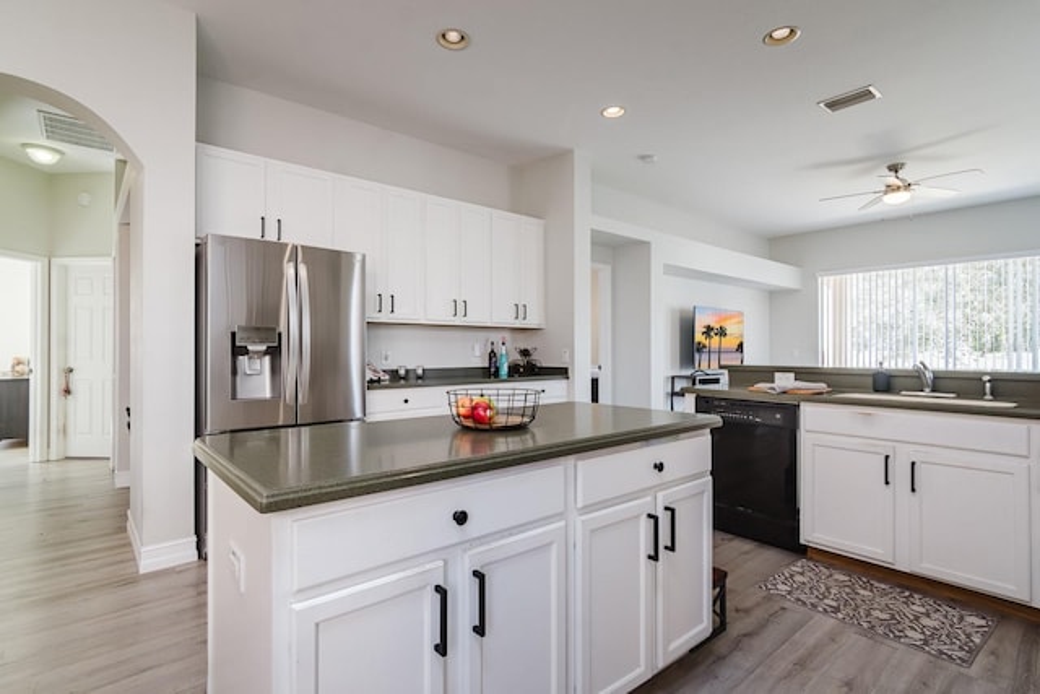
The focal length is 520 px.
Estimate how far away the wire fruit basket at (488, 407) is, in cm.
168.8
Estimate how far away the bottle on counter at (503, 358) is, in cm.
455.1
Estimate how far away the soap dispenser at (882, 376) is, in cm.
313.7
